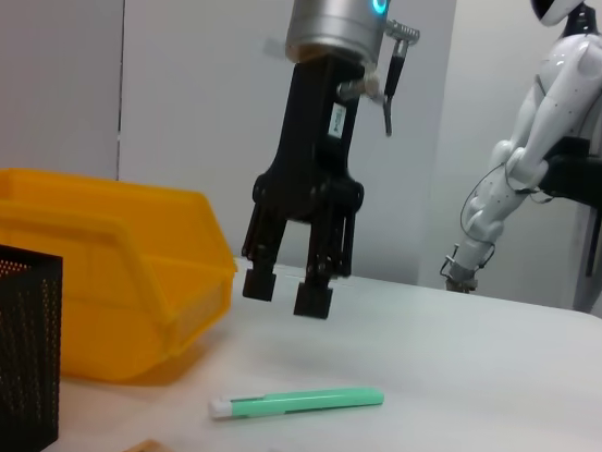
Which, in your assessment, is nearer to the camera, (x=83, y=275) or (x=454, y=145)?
(x=83, y=275)

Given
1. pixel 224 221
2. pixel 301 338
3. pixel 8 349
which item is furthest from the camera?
pixel 224 221

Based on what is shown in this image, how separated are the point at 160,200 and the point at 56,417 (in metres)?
0.216

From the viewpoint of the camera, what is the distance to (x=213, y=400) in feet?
1.397

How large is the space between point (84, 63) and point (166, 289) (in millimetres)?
345

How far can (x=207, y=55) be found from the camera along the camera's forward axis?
0.822m

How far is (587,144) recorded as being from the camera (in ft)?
6.210

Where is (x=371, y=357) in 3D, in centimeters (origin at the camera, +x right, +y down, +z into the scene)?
(5.8, 10.9, 55.3)

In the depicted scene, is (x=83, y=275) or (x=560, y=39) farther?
(x=560, y=39)

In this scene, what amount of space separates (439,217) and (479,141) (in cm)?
32.3

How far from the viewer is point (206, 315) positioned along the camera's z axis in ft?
1.642

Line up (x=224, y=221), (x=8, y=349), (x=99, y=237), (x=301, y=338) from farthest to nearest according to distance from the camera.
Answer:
(x=224, y=221)
(x=301, y=338)
(x=99, y=237)
(x=8, y=349)

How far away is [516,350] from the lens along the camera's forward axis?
60.7 centimetres

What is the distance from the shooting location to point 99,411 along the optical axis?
422 millimetres

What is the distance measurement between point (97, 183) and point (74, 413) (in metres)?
0.215

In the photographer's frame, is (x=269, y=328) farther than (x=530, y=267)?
No

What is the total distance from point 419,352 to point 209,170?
391mm

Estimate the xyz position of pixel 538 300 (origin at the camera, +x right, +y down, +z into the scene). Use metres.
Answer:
(0.872, 0.273, 2.495)

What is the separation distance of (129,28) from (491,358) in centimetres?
58.2

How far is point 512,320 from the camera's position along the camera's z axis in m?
0.689

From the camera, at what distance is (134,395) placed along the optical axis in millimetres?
446

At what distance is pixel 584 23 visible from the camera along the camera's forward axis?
75.14 inches

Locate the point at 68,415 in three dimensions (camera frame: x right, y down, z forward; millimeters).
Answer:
(-145, 118, 413)
